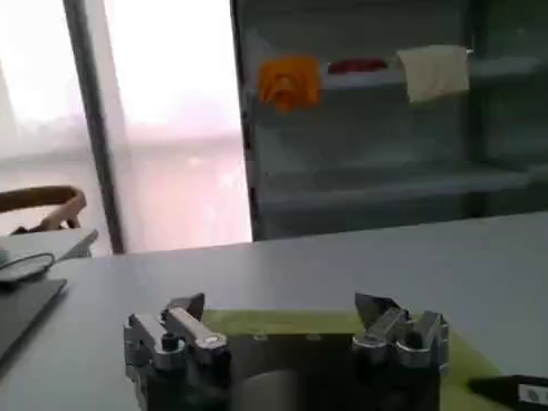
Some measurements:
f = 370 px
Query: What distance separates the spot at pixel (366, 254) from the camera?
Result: Maybe 55.4 centimeters.
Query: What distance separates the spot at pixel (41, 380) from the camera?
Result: Maybe 32.7 centimeters.
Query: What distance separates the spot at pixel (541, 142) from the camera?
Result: Maybe 120.5 centimeters.
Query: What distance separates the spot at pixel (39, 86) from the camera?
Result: Maybe 162.6 centimeters.
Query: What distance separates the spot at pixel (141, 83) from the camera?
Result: Maybe 163.3 centimeters.
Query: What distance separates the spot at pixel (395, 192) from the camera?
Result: Maybe 120.2 centimeters.
